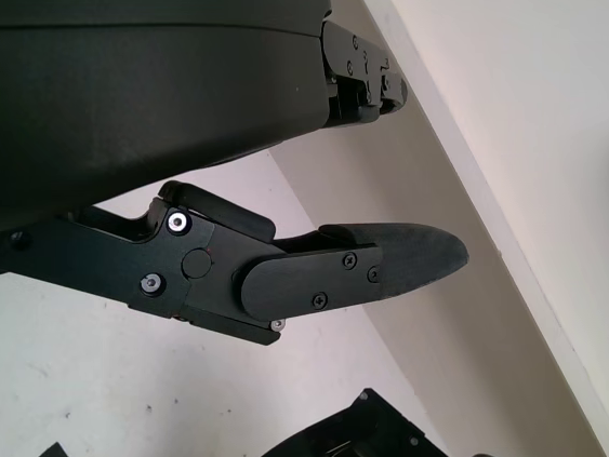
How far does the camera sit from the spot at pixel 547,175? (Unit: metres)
0.643
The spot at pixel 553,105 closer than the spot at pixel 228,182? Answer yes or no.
No.
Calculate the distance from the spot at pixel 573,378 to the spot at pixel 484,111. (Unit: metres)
0.481
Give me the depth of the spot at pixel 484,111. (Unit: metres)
0.620
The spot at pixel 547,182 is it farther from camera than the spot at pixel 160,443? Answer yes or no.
Yes.
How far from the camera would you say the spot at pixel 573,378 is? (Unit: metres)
0.731
